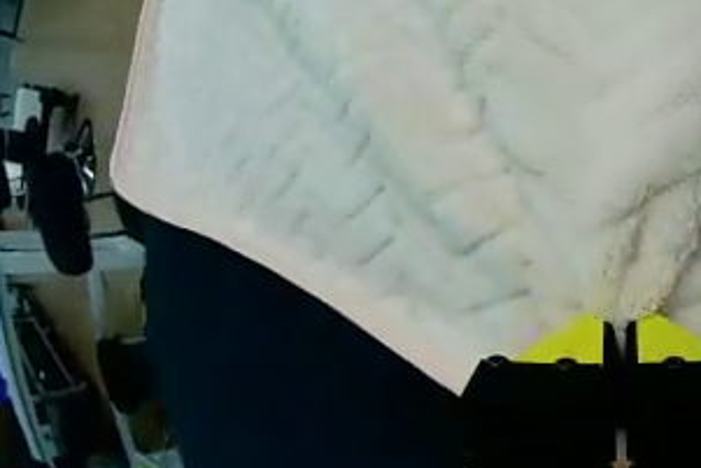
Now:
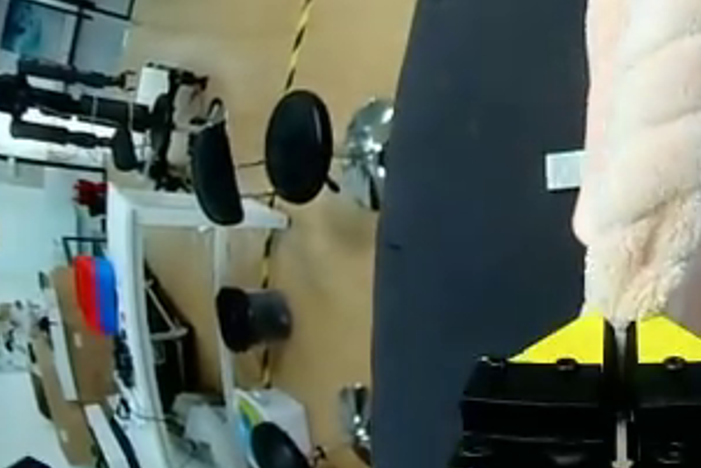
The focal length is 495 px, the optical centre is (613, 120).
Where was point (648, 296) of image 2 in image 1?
moved
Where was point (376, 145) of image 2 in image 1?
hidden
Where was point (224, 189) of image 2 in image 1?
[69, 230]
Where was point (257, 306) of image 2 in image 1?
[138, 360]
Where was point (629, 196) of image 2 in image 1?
moved
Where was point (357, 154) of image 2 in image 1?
hidden
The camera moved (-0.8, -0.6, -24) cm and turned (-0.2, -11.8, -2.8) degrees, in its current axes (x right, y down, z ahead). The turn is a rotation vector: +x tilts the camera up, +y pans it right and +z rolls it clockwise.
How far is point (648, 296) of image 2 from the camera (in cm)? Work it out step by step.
Same point in image 1: it moved, so can't triangulate
Depth by eye: about 11.3 cm
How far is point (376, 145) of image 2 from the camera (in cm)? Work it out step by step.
Same point in image 1: hidden, so can't triangulate
Depth by eye: about 135.8 cm
